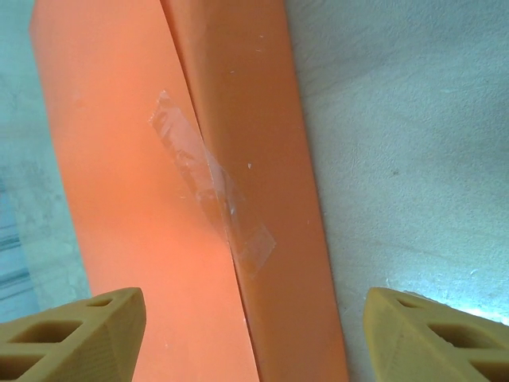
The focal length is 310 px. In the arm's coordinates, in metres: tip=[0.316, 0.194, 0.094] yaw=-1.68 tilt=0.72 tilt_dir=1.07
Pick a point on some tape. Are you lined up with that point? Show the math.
Tape: pixel (215, 191)
Where the gripper would land if lowered straight down: (360, 229)
Gap right in the image ≈ -0.028 m
Gap up in the image ≈ 0.028 m
Image right, in the arm's axes = (cos(yaw), sin(yaw)) = (cos(-1.68), sin(-1.68)) = (-0.109, -0.994)
Image up, in the arm's axes = (-sin(yaw), cos(yaw)) = (0.994, -0.109)
Move = gap right · image right + gap up · image up = -0.028 · (-0.109, -0.994) + 0.028 · (0.994, -0.109) = (0.031, 0.025) m
Goal = tip + move = (0.316, 0.194) + (0.031, 0.025) = (0.347, 0.219) m
Length of the move = √(0.031² + 0.025²) = 0.040 m
Lined up (within 0.02 m)? 0.040 ≥ 0.02, so no
